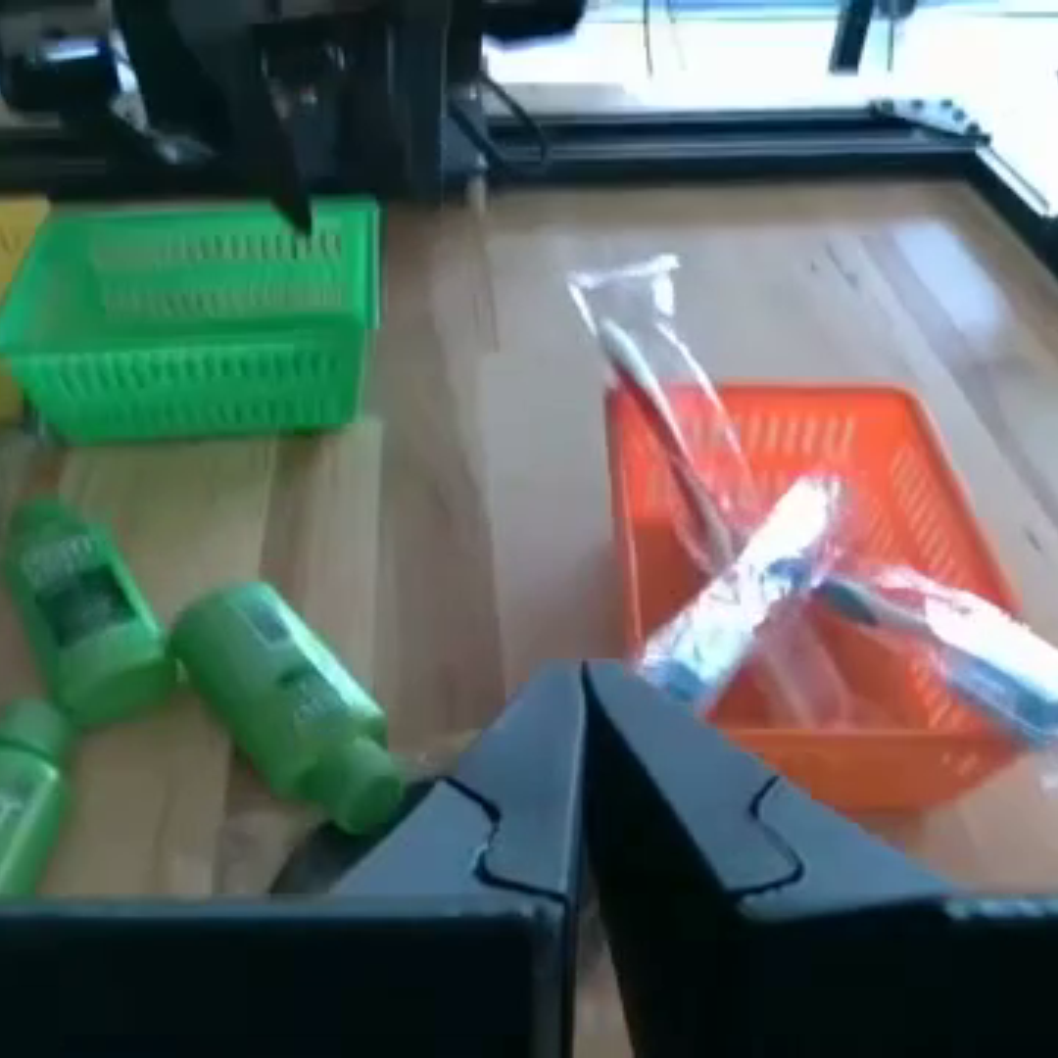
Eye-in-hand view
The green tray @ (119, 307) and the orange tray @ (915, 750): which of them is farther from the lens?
The green tray is farther.
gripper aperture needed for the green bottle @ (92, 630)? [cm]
About 3.6 cm across.
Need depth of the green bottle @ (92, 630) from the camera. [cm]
The green bottle @ (92, 630) sits about 30.0 cm away.
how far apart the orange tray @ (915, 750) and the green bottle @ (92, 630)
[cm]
Best guess: 24.4 cm.
